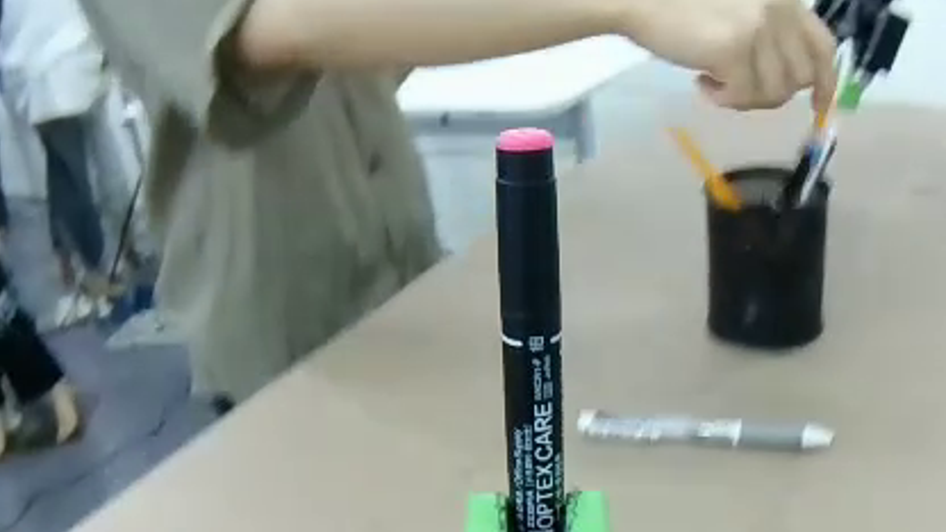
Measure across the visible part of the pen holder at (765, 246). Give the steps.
Physical span ≈ 7.3 cm
Edge pixels: (707, 255), (823, 260)
Span in pixels = sqrt((823 - 707)^2 + (260 - 255)^2) = 116 px
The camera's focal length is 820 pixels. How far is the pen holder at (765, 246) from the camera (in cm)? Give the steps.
Depth = focal length * physical span / span in pixels = 820 * 7.3 / 116 = 51.6 cm
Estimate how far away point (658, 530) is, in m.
0.382
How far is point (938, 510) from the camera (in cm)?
35.9
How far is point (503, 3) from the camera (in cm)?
46.1
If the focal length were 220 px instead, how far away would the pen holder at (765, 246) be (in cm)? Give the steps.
Depth = focal length * physical span / span in pixels = 220 * 7.3 / 116 = 13.8 cm
